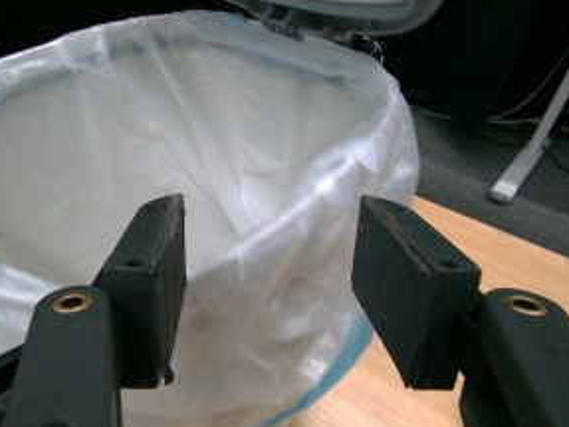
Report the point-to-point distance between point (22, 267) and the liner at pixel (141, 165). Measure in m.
0.105
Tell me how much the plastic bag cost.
I can't tell what the bag cost from a photo.
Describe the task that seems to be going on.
The gripper seems to be positioned at a lined bin, perhaps to drop something in or to grasp the bag's edge.
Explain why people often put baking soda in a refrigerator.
People put baking soda in a refrigerator because it helps absorb unpleasant odors.
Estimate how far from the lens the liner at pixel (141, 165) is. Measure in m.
0.305
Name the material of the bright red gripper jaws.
The gripper jaws are black rather than bright red, and I can't be certain what they're made of.
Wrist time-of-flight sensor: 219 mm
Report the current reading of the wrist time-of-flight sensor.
The wrist time-of-flight sensor reads 219 mm.
